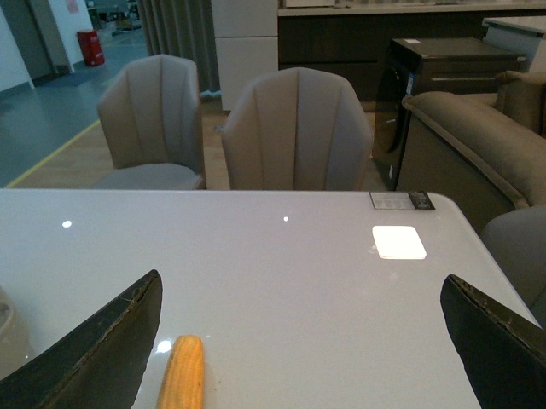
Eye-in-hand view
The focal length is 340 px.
From fingertips to the corn located at (181, 392), what's the distance? (in centimeters) Digits only.
32.9
